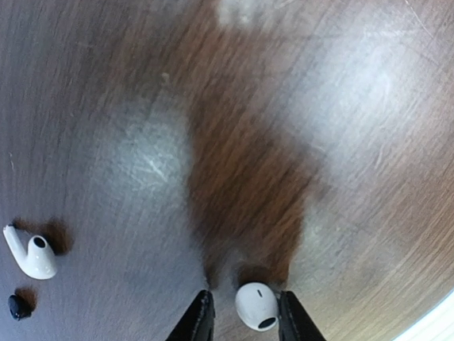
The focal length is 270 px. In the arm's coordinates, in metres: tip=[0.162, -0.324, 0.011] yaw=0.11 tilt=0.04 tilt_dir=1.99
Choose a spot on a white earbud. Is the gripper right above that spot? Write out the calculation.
White earbud: at (255, 301)
Where the gripper would land: (246, 303)
Offset right in the picture: about 0.003 m
Offset up in the picture: about 0.008 m
Picture right, in the arm's axes = (cos(yaw), sin(yaw)) = (cos(0.11), sin(0.11)) = (0.994, 0.110)
Picture up, in the arm's axes = (-sin(yaw), cos(yaw)) = (-0.110, 0.994)
Move = offset right * picture right + offset up * picture up = 0.003 * (0.994, 0.110) + 0.008 * (-0.110, 0.994) = (0.002, 0.008) m
New position = tip + move = (0.162, -0.324) + (0.002, 0.008) = (0.164, -0.316) m
Length of the move = sqrt(0.002^2 + 0.008^2) = 0.008 m
Lined up (within 0.02 m)? 0.008 < 0.02, so yes
